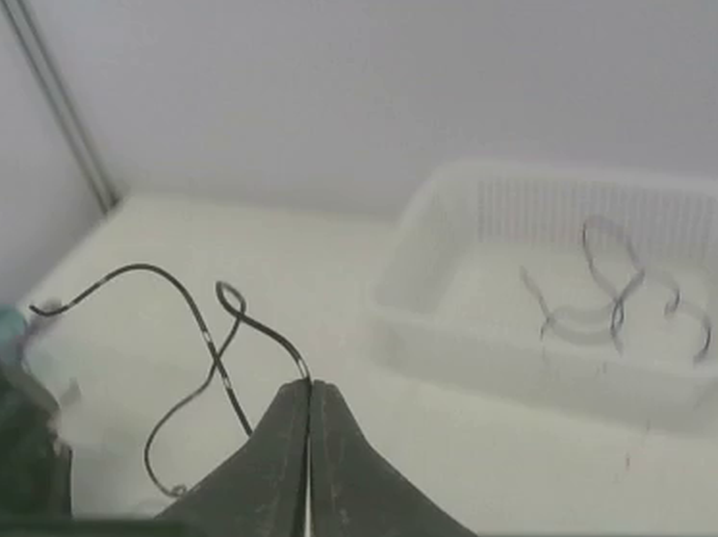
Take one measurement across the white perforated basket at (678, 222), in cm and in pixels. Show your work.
Actual span ≈ 26.1 cm
Opposite edges: (556, 402), (582, 169)
Span in the image = √((582 - 556)² + (402 - 169)²) = 234 px
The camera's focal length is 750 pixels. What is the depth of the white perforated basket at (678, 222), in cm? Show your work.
Depth = focal length × actual span / span in the image = 750 × 26.1 / 234 = 83.7 cm
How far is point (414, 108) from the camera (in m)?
0.874
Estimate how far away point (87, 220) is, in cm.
125.4
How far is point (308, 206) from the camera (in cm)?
105.8
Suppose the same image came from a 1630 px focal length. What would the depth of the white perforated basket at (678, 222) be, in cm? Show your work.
Depth = focal length × actual span / span in the image = 1630 × 26.1 / 234 = 181.8 cm
